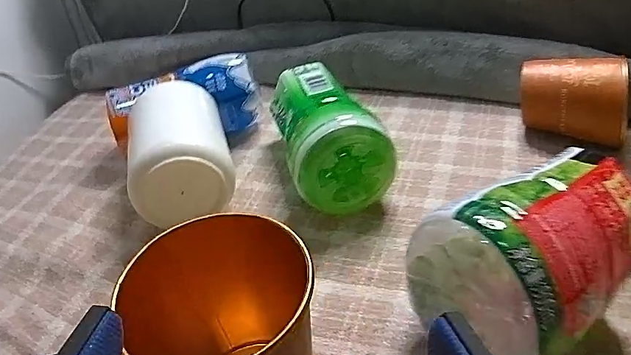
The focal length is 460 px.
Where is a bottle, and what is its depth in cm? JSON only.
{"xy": [340, 156], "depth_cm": 25.9}
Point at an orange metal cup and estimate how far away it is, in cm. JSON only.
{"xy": [565, 96], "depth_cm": 26.6}
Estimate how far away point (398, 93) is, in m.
0.389
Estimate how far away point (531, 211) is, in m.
0.141
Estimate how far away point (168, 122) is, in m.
0.283
